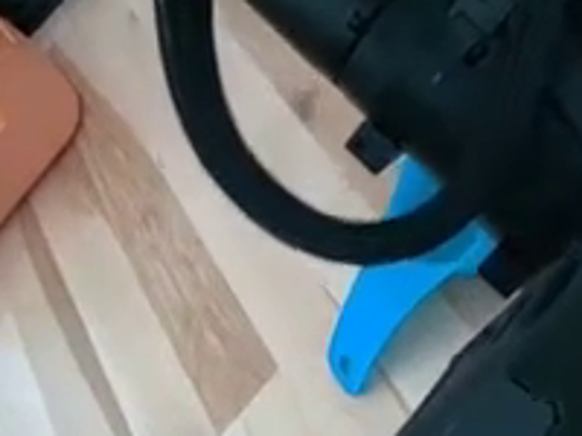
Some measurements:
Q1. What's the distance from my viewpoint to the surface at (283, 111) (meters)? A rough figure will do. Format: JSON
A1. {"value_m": 0.57}

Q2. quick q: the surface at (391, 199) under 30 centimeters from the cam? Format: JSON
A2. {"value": false}

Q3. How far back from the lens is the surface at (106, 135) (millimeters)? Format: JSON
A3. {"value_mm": 677}

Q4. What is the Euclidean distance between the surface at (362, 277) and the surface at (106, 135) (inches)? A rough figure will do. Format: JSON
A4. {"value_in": 11}

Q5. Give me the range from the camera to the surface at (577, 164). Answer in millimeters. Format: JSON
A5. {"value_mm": 195}

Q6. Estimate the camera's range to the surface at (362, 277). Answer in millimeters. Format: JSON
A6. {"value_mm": 452}

